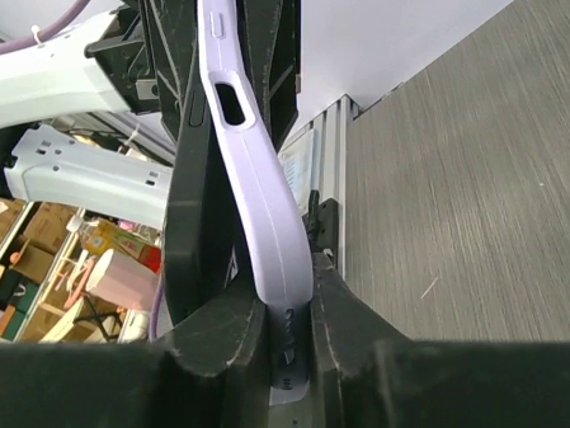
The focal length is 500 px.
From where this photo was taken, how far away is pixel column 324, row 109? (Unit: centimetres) around 77.8 cm
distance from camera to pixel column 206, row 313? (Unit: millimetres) around 95 mm
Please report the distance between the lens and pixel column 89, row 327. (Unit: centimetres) around 287.5 cm
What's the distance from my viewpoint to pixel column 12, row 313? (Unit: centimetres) around 342.3 cm
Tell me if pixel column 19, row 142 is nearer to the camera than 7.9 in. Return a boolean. false
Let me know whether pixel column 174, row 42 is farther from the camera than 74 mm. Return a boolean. true
